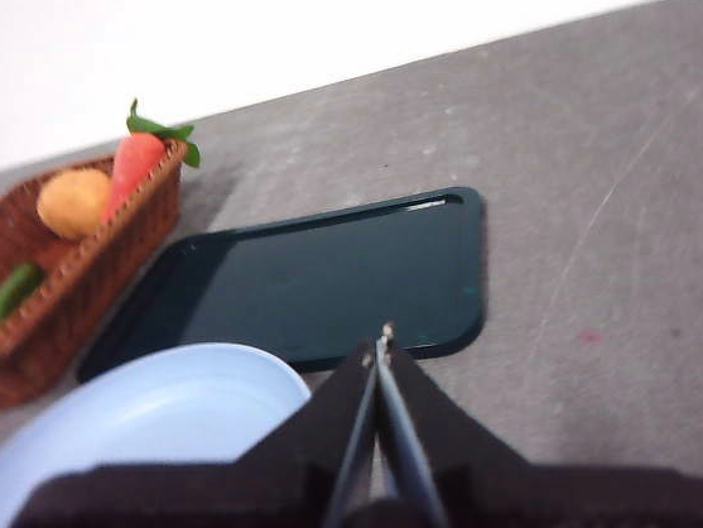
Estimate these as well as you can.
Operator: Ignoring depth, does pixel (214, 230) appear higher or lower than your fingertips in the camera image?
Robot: Higher.
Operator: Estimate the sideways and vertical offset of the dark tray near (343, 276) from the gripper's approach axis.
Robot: Left 2.2 centimeters, then down 8.6 centimeters.
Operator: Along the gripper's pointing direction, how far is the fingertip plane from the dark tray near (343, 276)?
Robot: 23.2 centimeters.
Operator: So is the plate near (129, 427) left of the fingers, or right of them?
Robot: Left.
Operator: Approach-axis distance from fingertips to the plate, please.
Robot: 15.0 centimeters.
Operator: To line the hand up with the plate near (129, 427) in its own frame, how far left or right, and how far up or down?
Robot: Left 14.1 centimeters, then down 14.3 centimeters.
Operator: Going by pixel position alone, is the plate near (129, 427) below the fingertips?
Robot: Yes.
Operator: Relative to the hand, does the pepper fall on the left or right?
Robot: Left.
